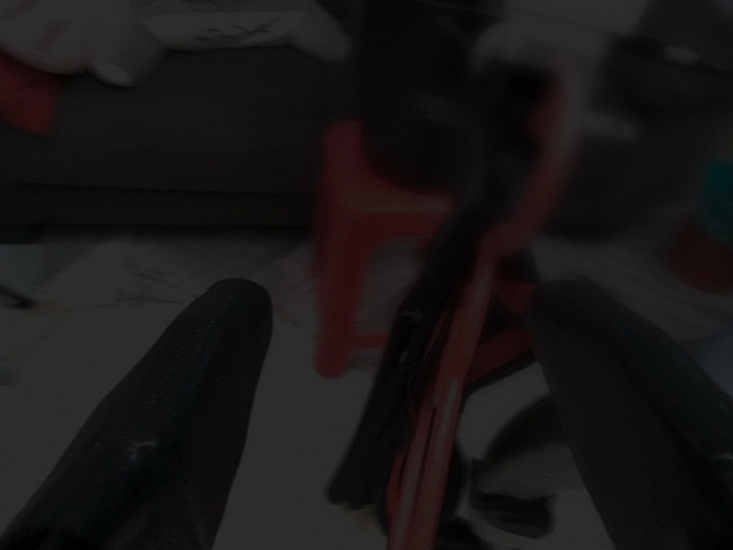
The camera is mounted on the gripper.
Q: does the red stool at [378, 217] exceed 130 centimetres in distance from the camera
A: no
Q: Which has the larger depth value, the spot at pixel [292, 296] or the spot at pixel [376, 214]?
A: the spot at pixel [292, 296]
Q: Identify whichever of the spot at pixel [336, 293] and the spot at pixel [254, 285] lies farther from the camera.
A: the spot at pixel [336, 293]
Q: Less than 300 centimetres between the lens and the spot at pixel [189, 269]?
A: yes
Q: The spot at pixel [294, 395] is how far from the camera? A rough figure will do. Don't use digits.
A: ninety-two centimetres
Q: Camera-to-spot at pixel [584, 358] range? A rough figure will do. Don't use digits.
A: eight centimetres
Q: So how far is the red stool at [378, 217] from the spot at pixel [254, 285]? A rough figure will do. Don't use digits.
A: sixty-six centimetres
